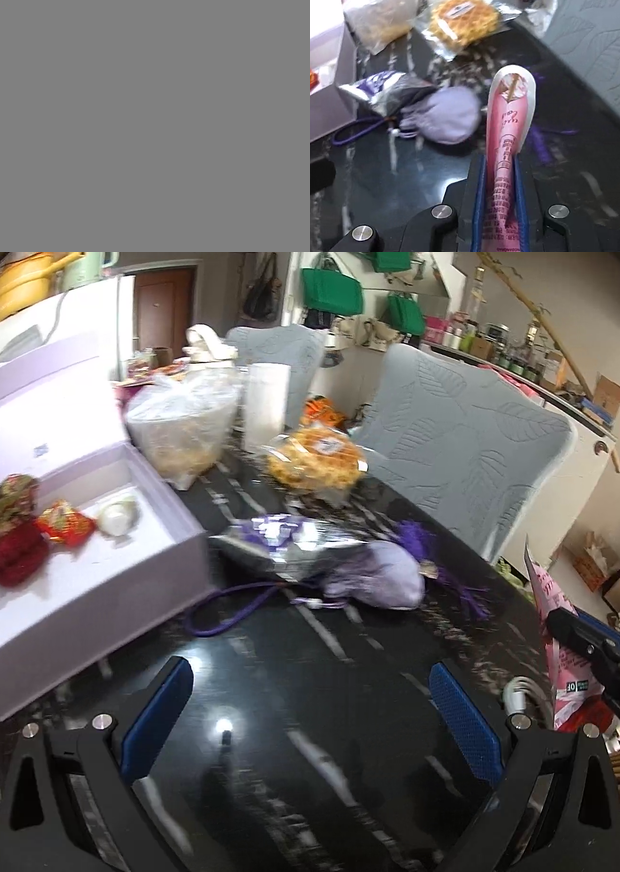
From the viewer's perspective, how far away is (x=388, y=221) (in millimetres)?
208

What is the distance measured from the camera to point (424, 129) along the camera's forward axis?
0.790ft

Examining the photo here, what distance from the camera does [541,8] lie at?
1809 millimetres

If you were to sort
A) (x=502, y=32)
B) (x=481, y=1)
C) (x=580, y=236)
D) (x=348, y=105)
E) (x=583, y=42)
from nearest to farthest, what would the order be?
(x=580, y=236) → (x=348, y=105) → (x=481, y=1) → (x=502, y=32) → (x=583, y=42)

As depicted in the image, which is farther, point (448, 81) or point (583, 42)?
point (583, 42)

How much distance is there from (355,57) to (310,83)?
0.329 ft

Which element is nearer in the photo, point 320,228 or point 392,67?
point 320,228

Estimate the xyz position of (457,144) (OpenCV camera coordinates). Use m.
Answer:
(-0.007, 0.018, 0.247)

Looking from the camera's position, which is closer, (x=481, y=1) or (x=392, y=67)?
(x=481, y=1)

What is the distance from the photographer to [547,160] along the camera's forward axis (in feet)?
0.693

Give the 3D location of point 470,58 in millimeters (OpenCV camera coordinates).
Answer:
(7, -90, 343)

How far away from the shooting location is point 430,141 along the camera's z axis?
258 millimetres

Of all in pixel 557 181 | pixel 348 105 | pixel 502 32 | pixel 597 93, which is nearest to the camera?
pixel 557 181

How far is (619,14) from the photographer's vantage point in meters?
0.406

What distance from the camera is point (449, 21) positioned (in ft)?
1.068

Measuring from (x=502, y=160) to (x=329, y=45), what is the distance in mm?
455

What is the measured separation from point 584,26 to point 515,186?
1.704ft

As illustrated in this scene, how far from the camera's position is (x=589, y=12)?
0.480 m

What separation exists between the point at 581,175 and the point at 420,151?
0.148m

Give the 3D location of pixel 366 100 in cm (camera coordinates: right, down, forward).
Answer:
(-11.0, -2.5, 27.5)

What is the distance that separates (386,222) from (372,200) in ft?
0.094

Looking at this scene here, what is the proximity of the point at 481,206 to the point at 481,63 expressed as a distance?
26.5 centimetres

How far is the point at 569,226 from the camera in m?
0.068
